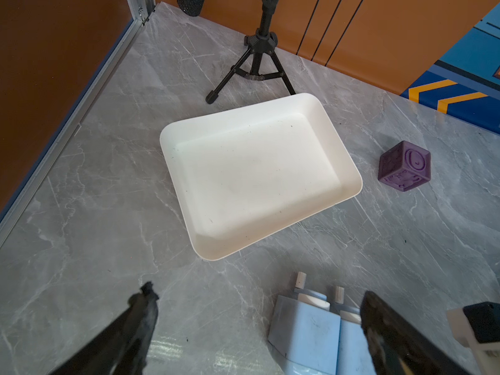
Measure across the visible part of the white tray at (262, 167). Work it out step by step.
True span ≈ 19.1 cm
Opposite edges: (243, 107), (282, 228)
Apparent span = √((282 − 243)² + (228 − 107)²) = 127 px
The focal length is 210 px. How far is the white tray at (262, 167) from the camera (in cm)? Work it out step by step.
Distance = focal length × true span / apparent span = 210 × 19.1 / 127 = 31.6 cm
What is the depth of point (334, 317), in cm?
22.1
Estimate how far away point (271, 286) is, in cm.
29.1
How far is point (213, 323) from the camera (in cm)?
26.2
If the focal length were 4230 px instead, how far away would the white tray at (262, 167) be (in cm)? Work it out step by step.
Distance = focal length × true span / apparent span = 4230 × 19.1 / 127 = 636.2 cm
